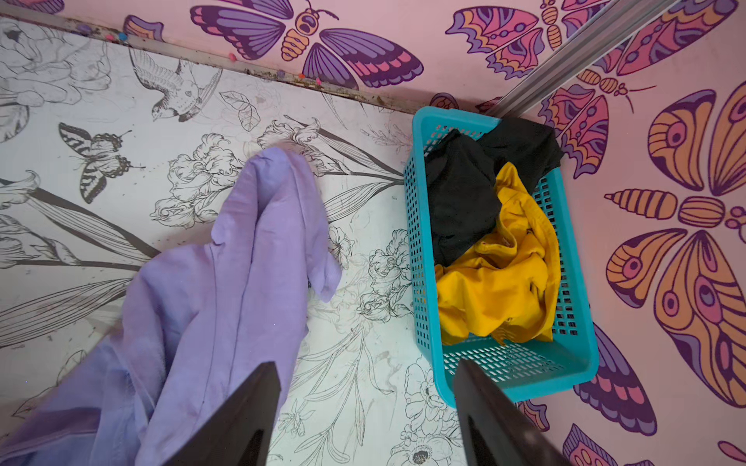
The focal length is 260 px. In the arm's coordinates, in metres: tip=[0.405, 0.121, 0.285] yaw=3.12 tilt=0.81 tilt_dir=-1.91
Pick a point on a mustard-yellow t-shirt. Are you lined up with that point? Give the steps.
Mustard-yellow t-shirt: pixel (496, 289)
Going straight down, the gripper lands at: (305, 332)
Error right in the image ≈ 0.230 m
Error up in the image ≈ 0.050 m
Image right, in the arm's axes = (cos(yaw), sin(yaw)) = (cos(3.12), sin(3.12)) = (-1.000, 0.022)
Image up, in the arm's axes = (-sin(yaw), cos(yaw)) = (-0.022, -1.000)
Move = error right × image right + error up × image up = 0.230 × (-1.000, 0.022) + 0.050 × (-0.022, -1.000) = (-0.231, -0.045) m
Goal = tip + move = (0.405, 0.121) + (-0.231, -0.045) = (0.174, 0.076) m
Length of the move = √((-0.231)² + (-0.045)²) = 0.235 m
Lined up (within 0.02 m)? 0.235 ≥ 0.02, so no
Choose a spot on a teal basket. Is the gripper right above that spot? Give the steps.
Teal basket: pixel (513, 374)
Going straight down, the gripper lands at: (305, 332)
Error right in the image ≈ 0.265 m
Error up in the image ≈ -0.047 m
Image right, in the arm's axes = (cos(yaw), sin(yaw)) = (cos(3.12), sin(3.12)) = (-1.000, 0.022)
Image up, in the arm's axes = (-sin(yaw), cos(yaw)) = (-0.022, -1.000)
Move = error right × image right + error up × image up = 0.265 × (-1.000, 0.022) + (-0.047) × (-0.022, -1.000) = (-0.264, 0.053) m
Goal = tip + move = (0.405, 0.121) + (-0.264, 0.053) = (0.141, 0.174) m
Length of the move = √((-0.264)² + 0.053²) = 0.269 m
Lined up (within 0.02 m)? 0.269 ≥ 0.02, so no
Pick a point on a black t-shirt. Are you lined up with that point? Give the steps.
Black t-shirt: pixel (464, 201)
Going straight down, the gripper lands at: (305, 332)
Error right in the image ≈ 0.197 m
Error up in the image ≈ 0.160 m
Image right, in the arm's axes = (cos(yaw), sin(yaw)) = (cos(3.12), sin(3.12)) = (-1.000, 0.022)
Image up, in the arm's axes = (-sin(yaw), cos(yaw)) = (-0.022, -1.000)
Move = error right × image right + error up × image up = 0.197 × (-1.000, 0.022) + 0.160 × (-0.022, -1.000) = (-0.201, -0.156) m
Goal = tip + move = (0.405, 0.121) + (-0.201, -0.156) = (0.204, -0.035) m
Length of the move = √((-0.201)² + (-0.156)²) = 0.254 m
Lined up (within 0.02 m)? 0.254 ≥ 0.02, so no
